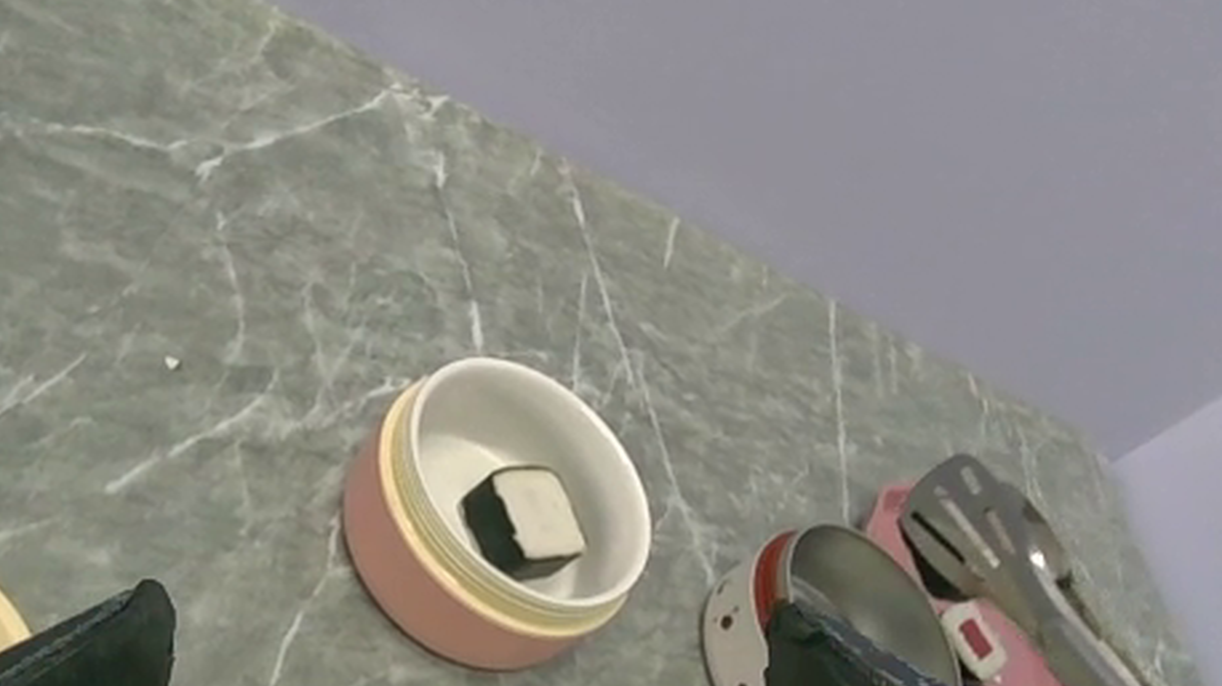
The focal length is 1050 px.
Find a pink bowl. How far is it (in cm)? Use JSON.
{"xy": [430, 609], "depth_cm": 37.2}
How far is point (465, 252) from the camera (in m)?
0.544
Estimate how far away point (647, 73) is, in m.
0.622
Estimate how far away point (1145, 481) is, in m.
0.922
